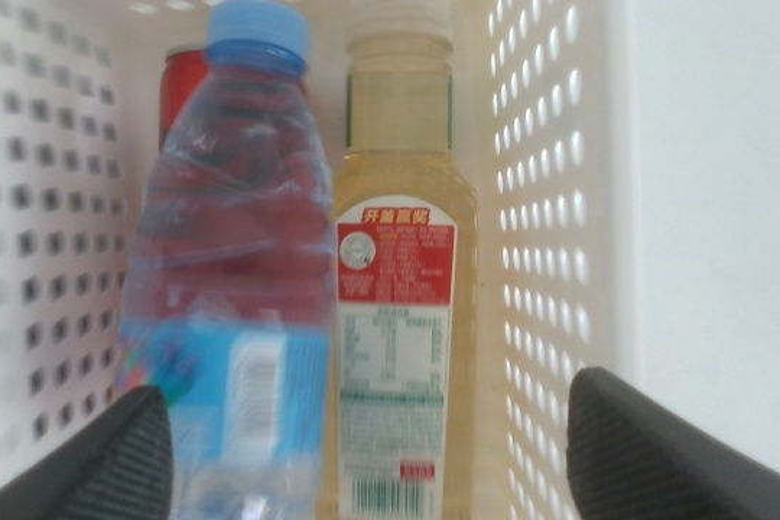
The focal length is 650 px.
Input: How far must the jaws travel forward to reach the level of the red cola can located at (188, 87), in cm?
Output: 12.8 centimeters
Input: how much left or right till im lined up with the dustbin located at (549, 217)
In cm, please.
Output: 6.1 centimeters right
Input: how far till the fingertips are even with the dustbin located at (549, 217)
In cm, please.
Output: 10.8 centimeters
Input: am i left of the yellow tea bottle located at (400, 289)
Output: Yes
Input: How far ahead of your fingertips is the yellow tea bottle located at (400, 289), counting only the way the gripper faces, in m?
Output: 0.108 meters
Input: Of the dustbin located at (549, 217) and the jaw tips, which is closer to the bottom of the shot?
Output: The jaw tips
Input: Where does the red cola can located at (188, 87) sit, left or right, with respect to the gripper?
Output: Left
